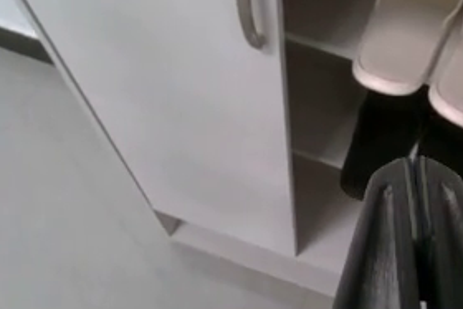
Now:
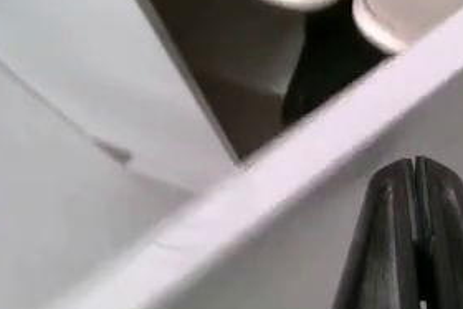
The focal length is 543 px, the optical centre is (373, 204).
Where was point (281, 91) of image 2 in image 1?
[340, 164]
